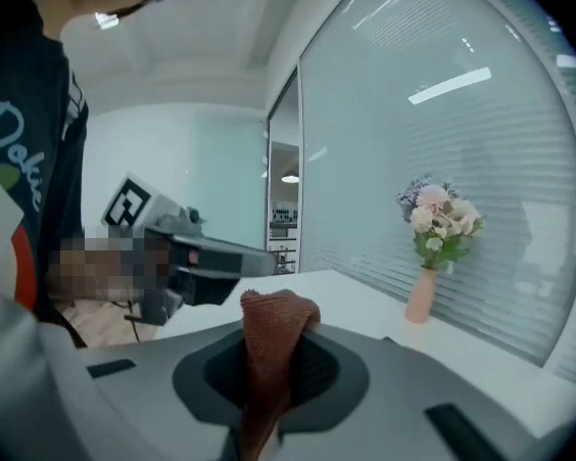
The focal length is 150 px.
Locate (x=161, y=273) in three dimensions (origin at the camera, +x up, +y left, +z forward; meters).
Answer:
(-0.040, 0.120, 0.117)

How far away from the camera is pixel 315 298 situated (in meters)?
0.42

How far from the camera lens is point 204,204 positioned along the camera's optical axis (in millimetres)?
1617

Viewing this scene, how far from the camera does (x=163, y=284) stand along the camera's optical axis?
0.12m

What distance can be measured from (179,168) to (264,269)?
1.97m

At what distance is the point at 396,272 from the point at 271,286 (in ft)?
1.35

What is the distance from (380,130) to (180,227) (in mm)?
653

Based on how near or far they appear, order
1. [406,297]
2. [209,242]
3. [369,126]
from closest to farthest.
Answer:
[209,242], [406,297], [369,126]

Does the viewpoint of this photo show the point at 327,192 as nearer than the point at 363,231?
No

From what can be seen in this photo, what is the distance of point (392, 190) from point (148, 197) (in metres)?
0.58

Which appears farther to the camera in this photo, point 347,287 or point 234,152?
point 234,152

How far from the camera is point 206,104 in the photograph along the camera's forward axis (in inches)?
61.06

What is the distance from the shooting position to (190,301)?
164 mm

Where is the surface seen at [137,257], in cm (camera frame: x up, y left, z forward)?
(-2.2, 13.3, 10.0)

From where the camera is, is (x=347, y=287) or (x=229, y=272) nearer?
(x=229, y=272)

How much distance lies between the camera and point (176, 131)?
1.44 metres

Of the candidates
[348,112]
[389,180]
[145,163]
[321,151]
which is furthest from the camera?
[145,163]

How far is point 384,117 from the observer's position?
0.44 metres

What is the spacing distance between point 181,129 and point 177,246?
2.18 metres

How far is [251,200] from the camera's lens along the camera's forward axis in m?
1.82

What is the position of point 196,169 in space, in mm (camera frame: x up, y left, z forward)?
(732, 1047, 1565)

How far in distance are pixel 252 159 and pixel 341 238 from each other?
5.249 ft

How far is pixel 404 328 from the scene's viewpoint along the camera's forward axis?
0.27m
